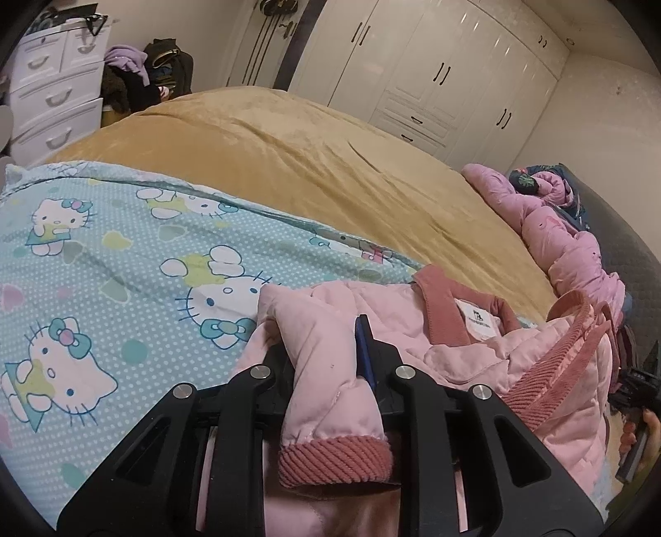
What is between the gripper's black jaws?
Part of a pink padded jacket

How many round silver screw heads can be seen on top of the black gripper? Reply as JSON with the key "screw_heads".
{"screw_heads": 4}

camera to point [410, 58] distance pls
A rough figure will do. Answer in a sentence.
The range from the camera to point [410, 58] is 160 cm.

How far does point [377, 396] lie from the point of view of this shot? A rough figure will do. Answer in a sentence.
The distance from the camera to point [377, 396] is 7 cm.

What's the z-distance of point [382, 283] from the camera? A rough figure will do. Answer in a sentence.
The scene depth at point [382, 283] is 31 cm.

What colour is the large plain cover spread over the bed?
Golden tan

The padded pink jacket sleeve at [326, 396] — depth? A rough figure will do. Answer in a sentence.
From where the picture was taken, the padded pink jacket sleeve at [326, 396] is about 7 cm away.

